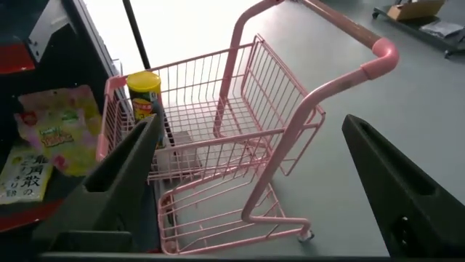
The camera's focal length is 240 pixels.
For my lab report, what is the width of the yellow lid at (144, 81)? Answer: 6.7 cm
